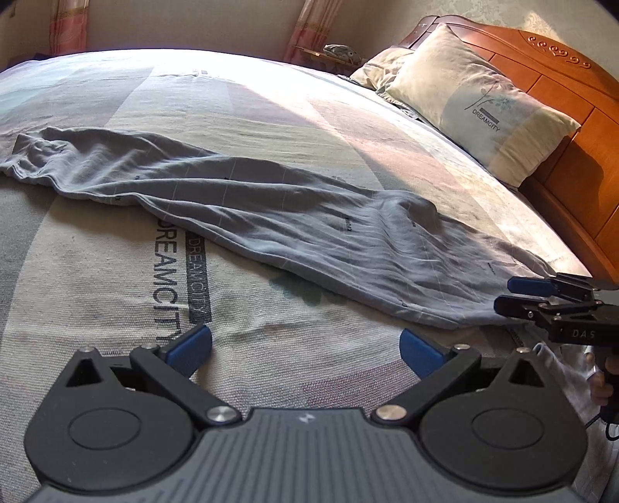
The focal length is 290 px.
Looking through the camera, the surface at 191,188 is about 8in away.
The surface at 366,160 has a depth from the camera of 15in.
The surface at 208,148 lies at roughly 11in from the camera.
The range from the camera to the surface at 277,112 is 17in.
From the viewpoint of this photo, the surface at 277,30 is 66in away.
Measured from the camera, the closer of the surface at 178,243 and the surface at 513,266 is the surface at 178,243.
